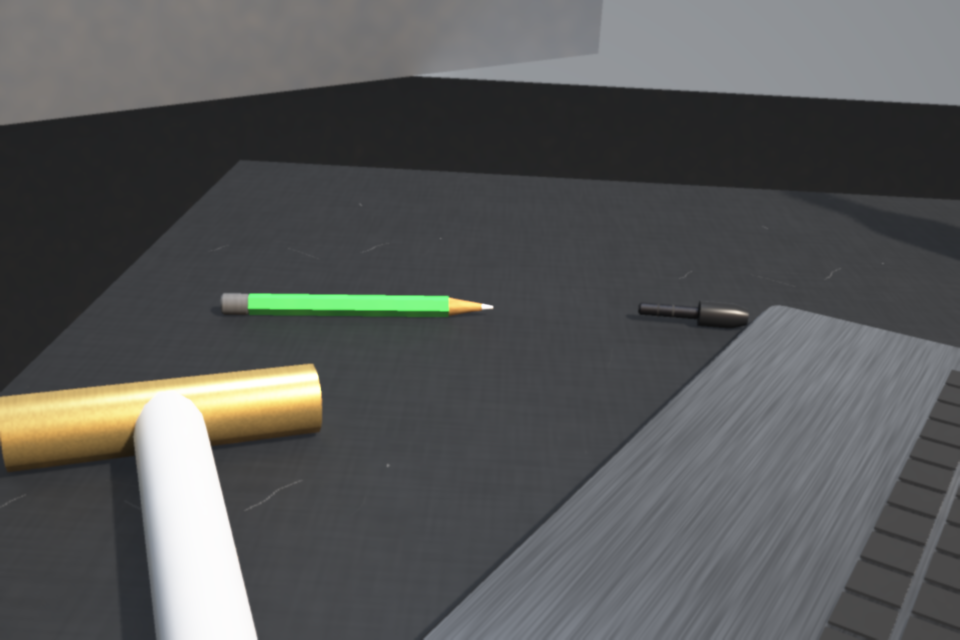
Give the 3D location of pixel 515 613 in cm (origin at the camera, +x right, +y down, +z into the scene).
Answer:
(1.0, 8.2, 28.9)

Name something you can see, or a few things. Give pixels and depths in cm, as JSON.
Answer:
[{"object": "plug", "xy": [702, 314], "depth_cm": 51.3}]

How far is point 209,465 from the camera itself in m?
0.337

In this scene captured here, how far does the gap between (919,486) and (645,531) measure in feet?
0.352

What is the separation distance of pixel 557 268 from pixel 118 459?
28.7cm

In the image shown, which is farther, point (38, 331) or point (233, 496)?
point (38, 331)

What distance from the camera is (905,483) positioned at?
14.28 inches

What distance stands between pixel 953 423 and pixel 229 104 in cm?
406.8

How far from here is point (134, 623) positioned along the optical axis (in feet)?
0.971

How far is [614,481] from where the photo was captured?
1.170ft

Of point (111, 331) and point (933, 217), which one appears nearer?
point (111, 331)

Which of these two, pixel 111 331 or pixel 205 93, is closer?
pixel 111 331

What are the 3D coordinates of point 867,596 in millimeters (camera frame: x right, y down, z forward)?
(114, 81, 304)

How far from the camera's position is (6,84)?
3.645 m

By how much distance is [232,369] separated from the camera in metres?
0.450

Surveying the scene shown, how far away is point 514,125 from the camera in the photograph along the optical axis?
13.365 ft

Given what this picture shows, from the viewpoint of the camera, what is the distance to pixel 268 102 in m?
4.259

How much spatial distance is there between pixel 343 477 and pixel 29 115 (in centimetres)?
379.9
